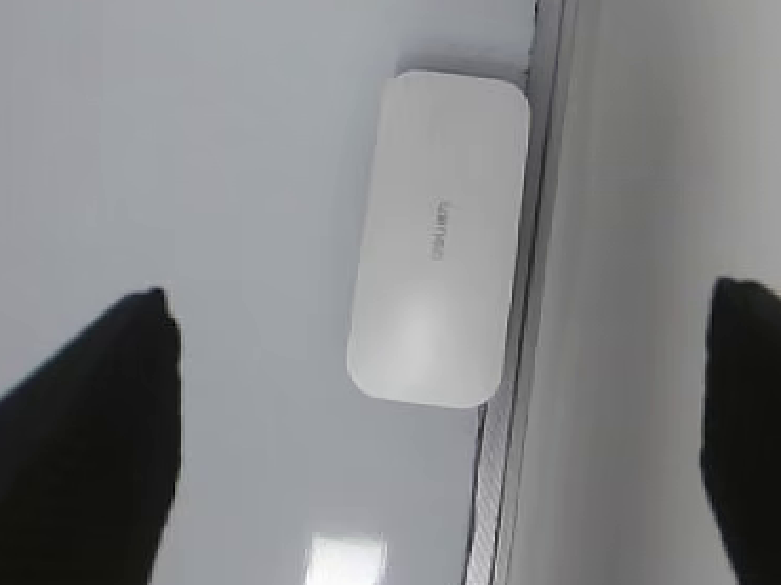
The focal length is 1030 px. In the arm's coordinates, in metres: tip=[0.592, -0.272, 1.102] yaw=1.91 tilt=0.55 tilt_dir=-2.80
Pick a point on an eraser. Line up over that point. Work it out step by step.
Eraser: pixel (441, 236)
Spot straight below the gripper: (427, 294)
Offset right in the picture ≈ 0.006 m
Offset up in the picture ≈ 0.023 m
Picture right, in the arm's axes = (cos(yaw), sin(yaw)) = (cos(1.91), sin(1.91)) = (-0.333, 0.943)
Picture up, in the arm's axes = (-sin(yaw), cos(yaw)) = (-0.943, -0.333)
Move = offset right × picture right + offset up × picture up = 0.006 × (-0.333, 0.943) + 0.023 × (-0.943, -0.333) = (-0.024, -0.002) m
Target = tip + move = (0.592, -0.272) + (-0.024, -0.002) = (0.568, -0.274) m
Length of the move = √((-0.024)² + (-0.002)²) = 0.024 m
Lined up before the move (within 0.02 m)? 0.024 ≥ 0.02, so no
